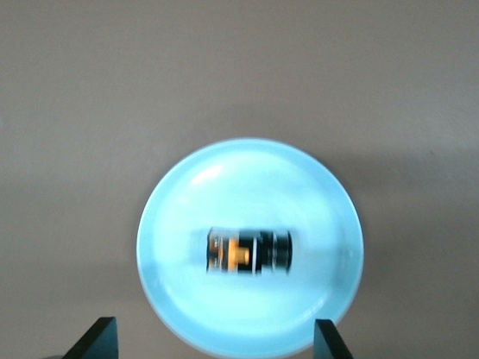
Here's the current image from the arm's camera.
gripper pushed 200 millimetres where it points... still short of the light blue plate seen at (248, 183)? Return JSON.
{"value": false}

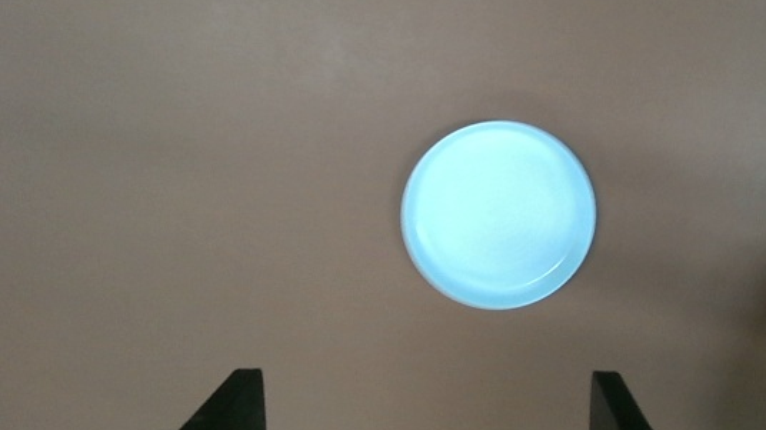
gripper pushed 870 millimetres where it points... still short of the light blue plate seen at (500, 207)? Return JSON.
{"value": false}

